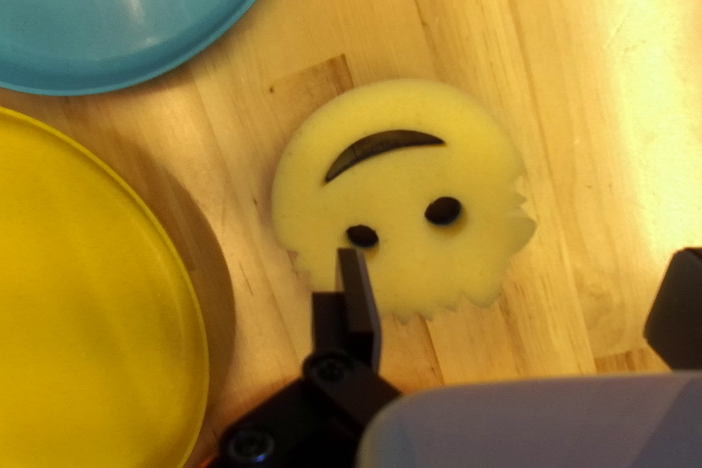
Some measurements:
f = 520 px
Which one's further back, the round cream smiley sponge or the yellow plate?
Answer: the yellow plate
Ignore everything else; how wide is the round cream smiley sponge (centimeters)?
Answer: roughly 9.8 centimetres
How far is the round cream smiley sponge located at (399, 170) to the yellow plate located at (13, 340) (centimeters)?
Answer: roughly 24.3 centimetres
